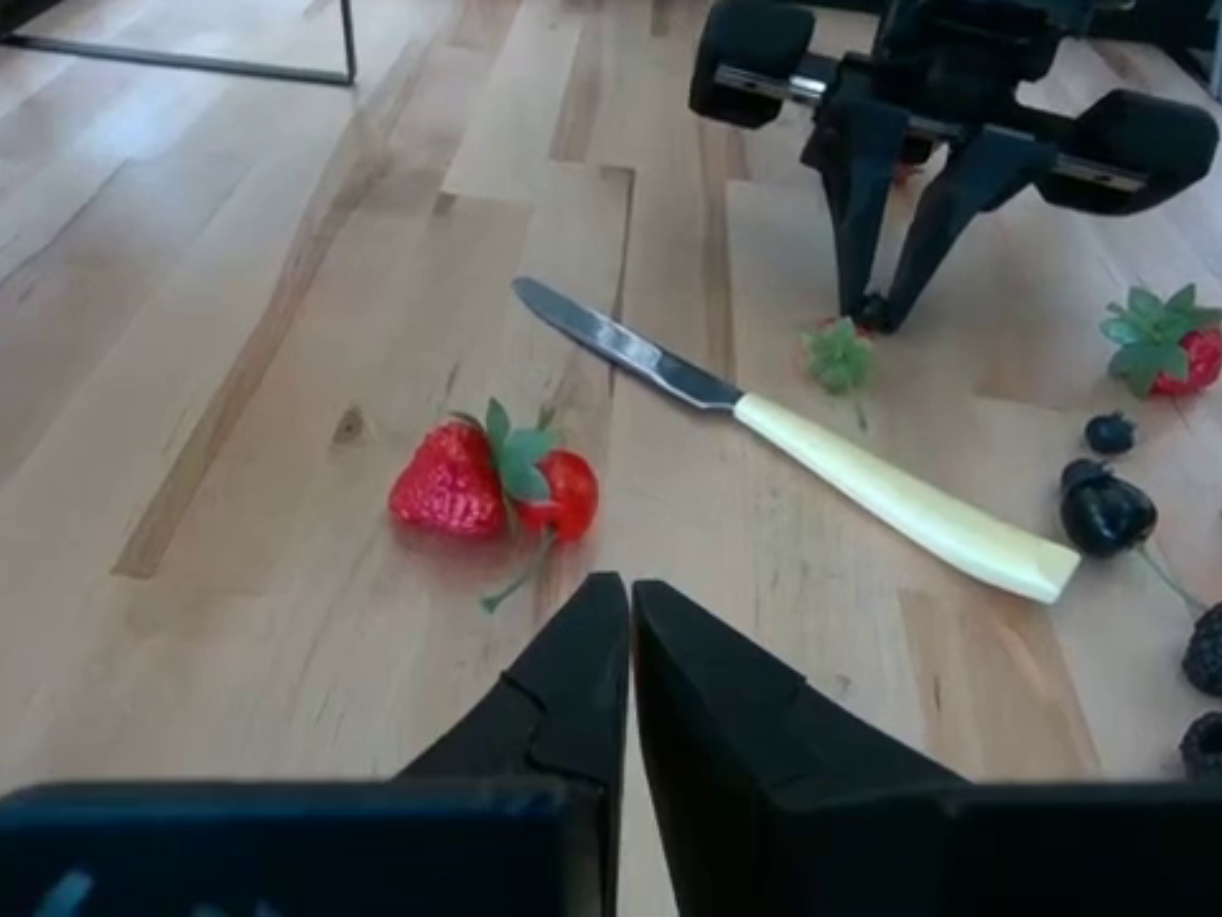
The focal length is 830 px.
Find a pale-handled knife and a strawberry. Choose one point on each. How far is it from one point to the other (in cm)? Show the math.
Pale-handled knife: pixel (1001, 556), depth: about 23.3 cm
Strawberry: pixel (1167, 332), depth: about 29.5 cm
Difference in the image plane: about 12.0 cm
Depth difference = 29.5 - 23.3 = 6.2 cm
Straight-line distance = sqrt(difference in the image plane^2 + depth difference^2) = sqrt(12.0^2 + 6.2^2) = 13.5 cm
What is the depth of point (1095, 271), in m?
0.366
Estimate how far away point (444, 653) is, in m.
0.213
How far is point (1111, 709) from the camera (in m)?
0.215
